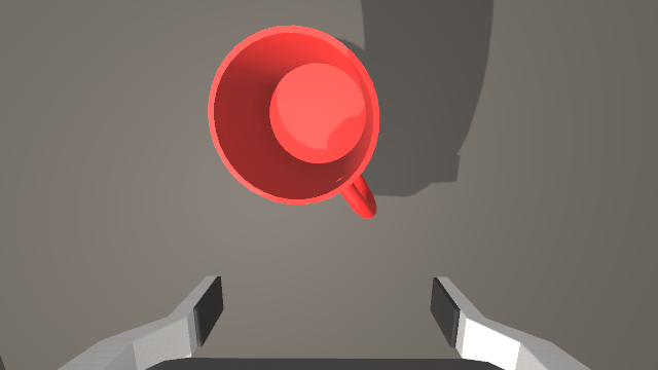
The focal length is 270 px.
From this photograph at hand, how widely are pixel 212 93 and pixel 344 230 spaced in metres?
0.17

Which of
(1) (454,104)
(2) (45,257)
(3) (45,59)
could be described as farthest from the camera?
(2) (45,257)

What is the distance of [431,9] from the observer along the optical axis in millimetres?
201

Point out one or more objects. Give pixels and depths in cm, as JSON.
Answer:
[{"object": "mug", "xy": [296, 117], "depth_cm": 23.0}]

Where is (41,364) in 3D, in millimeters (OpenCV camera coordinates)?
(-390, 243, 360)

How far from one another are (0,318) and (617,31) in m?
0.71

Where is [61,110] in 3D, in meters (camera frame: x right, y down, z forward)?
(-0.254, -0.071, 0.252)

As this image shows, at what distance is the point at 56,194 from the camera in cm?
28.0

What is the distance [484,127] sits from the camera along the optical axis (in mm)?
222

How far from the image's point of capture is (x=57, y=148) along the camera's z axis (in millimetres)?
264

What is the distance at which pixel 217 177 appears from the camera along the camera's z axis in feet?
0.84

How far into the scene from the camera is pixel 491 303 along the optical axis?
26.9 cm

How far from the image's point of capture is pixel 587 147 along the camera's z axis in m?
0.22

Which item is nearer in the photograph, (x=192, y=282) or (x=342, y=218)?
(x=342, y=218)

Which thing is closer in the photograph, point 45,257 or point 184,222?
point 184,222

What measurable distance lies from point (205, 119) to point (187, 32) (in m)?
0.07

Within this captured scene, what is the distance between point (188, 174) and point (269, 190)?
0.15 m

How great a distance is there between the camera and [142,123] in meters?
0.25
